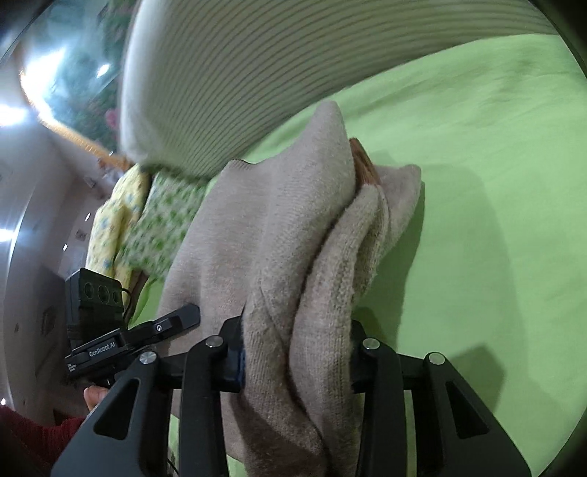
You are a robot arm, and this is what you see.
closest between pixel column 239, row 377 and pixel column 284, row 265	pixel column 239, row 377
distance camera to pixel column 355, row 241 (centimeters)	9.4
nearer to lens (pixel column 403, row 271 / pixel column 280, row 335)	pixel column 280, row 335
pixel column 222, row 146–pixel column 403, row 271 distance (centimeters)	38.7
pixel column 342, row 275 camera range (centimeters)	8.7
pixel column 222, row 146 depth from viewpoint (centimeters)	39.2
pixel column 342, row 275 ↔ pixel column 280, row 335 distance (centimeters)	3.4
